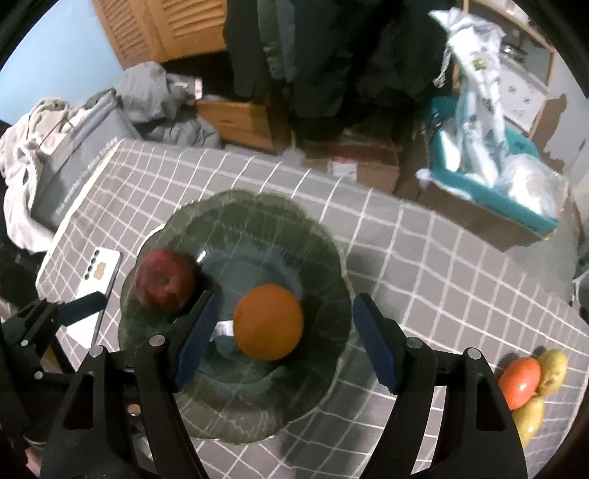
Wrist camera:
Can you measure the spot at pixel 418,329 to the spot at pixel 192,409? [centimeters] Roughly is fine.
25 centimeters.
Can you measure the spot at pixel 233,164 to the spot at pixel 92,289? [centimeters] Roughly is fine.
29 centimeters.
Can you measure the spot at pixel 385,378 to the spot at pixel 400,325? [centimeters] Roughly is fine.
14 centimeters.
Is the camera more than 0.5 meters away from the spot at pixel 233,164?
No.
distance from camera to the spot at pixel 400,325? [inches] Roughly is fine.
7 inches.
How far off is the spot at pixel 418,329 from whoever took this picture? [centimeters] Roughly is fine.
18 centimeters.
